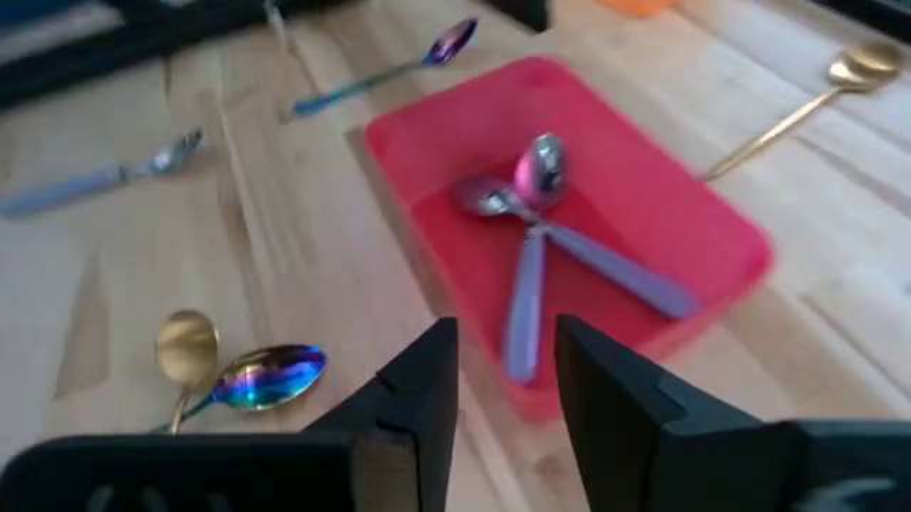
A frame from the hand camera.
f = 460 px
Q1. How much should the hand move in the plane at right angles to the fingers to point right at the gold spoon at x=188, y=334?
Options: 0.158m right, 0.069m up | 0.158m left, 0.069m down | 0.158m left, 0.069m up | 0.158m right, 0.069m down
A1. 0.158m left, 0.069m down

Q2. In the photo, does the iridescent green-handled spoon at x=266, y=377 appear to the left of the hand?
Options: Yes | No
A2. Yes

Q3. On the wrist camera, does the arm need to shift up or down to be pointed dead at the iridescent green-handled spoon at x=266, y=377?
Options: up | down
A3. down

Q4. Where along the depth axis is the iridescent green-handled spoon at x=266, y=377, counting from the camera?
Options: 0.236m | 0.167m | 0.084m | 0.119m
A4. 0.236m

